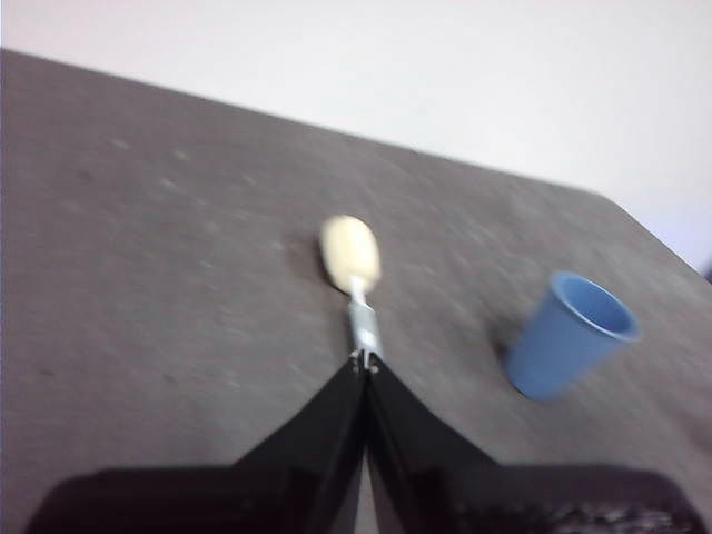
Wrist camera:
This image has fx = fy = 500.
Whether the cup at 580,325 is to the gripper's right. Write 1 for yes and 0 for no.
1

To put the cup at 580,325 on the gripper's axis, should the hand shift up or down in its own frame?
Down.

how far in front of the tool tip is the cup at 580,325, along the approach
27.2 cm.

